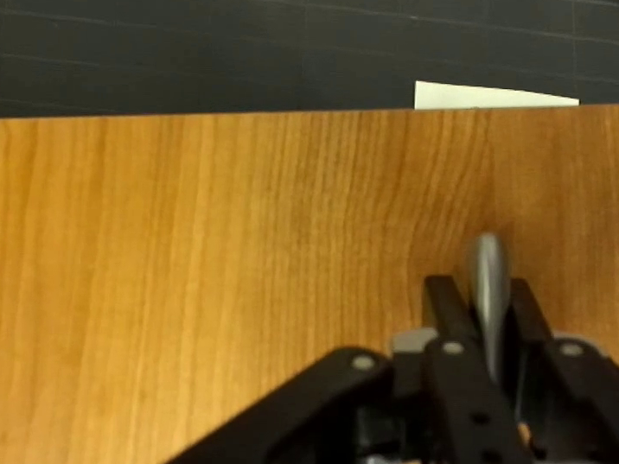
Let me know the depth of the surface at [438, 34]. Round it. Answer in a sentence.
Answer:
The surface at [438, 34] is at a depth of 0.69 m.
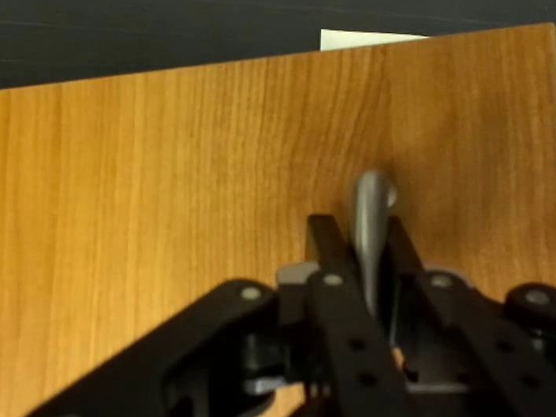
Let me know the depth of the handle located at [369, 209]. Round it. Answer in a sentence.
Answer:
The handle located at [369, 209] is at a depth of 0.15 m.
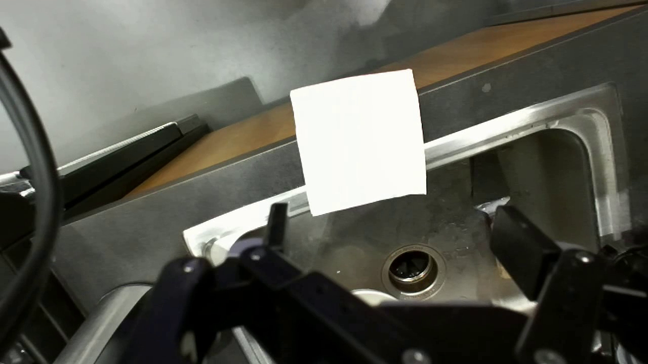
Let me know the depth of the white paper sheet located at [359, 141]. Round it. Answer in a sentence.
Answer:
The white paper sheet located at [359, 141] is at a depth of 0.43 m.
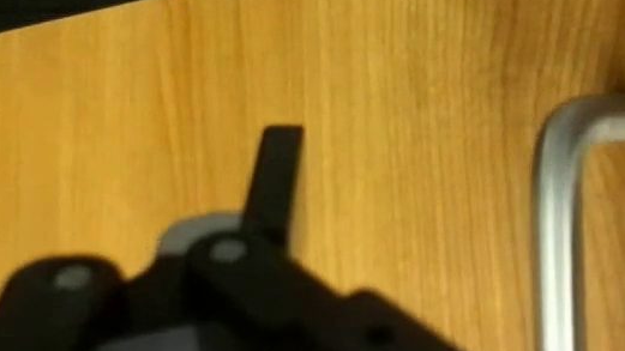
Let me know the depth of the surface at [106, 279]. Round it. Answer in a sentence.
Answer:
The surface at [106, 279] is at a depth of 0.11 m.
